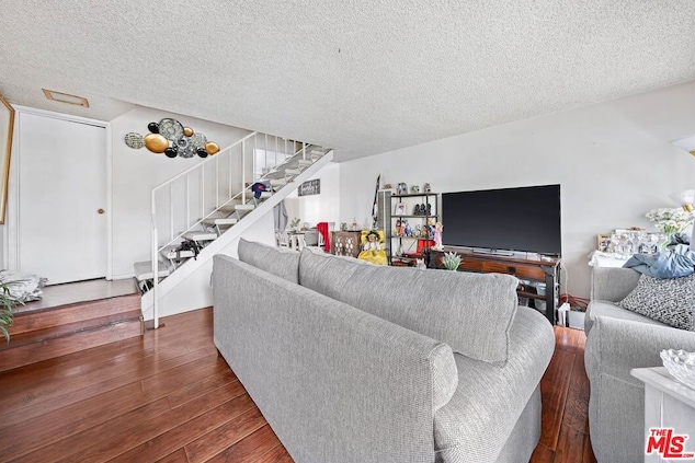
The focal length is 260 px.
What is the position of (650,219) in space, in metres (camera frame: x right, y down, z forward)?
(2.70, -0.11, 2.35)

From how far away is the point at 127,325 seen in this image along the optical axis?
7.75 ft

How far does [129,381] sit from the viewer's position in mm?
1731

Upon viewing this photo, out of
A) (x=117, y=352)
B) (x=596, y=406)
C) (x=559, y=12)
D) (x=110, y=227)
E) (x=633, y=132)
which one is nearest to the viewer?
(x=596, y=406)

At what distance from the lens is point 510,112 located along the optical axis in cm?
288

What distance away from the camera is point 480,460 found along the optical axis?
0.60 m

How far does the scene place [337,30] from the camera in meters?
1.59

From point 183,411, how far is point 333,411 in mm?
1139

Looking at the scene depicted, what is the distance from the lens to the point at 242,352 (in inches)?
61.2

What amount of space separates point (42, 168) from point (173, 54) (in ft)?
8.30

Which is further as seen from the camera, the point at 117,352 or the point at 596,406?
the point at 117,352

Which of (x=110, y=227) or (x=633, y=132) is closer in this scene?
(x=633, y=132)

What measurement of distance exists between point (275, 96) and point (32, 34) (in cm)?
152

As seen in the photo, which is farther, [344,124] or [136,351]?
[344,124]

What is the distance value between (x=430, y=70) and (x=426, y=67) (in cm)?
6

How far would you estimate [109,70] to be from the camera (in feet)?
6.60

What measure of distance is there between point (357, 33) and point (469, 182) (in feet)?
8.74

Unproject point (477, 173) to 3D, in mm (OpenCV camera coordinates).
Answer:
(1762, -788, 3576)

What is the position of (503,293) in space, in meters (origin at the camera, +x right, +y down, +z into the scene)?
(0.43, 0.17, 0.73)

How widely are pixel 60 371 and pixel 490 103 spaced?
165 inches

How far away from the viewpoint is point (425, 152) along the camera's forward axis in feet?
13.6

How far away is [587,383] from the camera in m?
1.63

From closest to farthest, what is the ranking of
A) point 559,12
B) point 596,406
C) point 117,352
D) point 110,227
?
point 596,406
point 559,12
point 117,352
point 110,227
